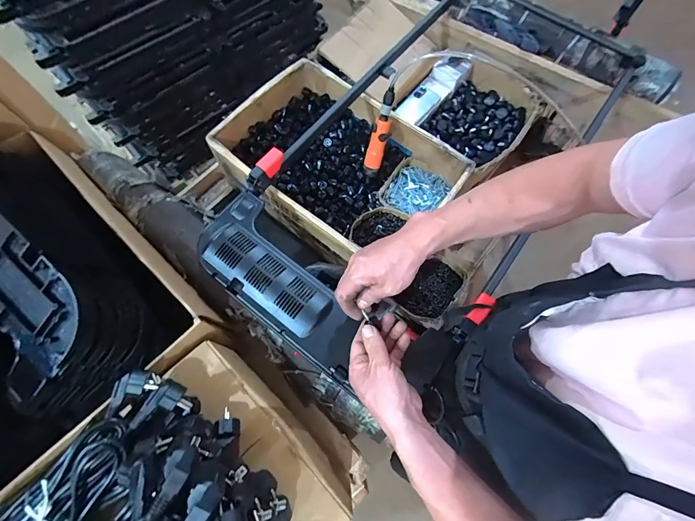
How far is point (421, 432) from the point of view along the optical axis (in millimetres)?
431

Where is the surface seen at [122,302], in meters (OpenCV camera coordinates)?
(-0.350, 0.065, 0.542)

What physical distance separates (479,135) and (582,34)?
31.9 centimetres

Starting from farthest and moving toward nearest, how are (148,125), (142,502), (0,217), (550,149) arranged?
1. (148,125)
2. (550,149)
3. (0,217)
4. (142,502)

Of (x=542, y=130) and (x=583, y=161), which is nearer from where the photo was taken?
(x=583, y=161)

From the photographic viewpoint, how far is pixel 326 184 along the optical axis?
2.843 feet

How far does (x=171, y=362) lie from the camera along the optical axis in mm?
524

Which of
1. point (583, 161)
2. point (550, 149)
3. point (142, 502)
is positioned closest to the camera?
point (142, 502)

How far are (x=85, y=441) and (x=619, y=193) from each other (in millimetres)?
698

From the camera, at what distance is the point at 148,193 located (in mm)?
733

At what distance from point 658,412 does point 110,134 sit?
219.8 centimetres

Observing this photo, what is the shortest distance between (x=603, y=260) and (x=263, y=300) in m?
0.47

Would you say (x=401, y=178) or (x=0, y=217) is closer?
(x=0, y=217)

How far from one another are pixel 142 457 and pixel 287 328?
0.822 ft

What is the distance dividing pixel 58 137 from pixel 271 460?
30.78 inches

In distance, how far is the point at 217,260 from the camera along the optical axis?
0.62 metres

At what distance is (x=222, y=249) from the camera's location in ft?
2.04

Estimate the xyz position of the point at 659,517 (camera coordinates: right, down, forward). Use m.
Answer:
(0.198, 0.164, 0.222)

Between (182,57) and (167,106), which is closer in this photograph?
(182,57)

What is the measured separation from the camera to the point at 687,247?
0.25 metres

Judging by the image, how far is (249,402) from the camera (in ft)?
1.73

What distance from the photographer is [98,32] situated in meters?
1.06

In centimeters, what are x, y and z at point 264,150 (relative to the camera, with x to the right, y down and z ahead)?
(-20.5, -27.3, 86.5)
